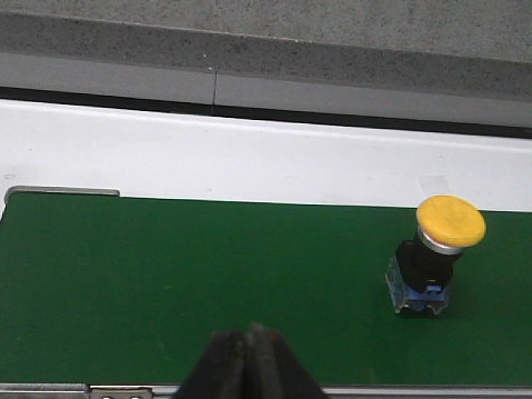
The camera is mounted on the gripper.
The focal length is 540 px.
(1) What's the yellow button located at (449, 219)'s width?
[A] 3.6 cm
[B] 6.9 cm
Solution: [A] 3.6 cm
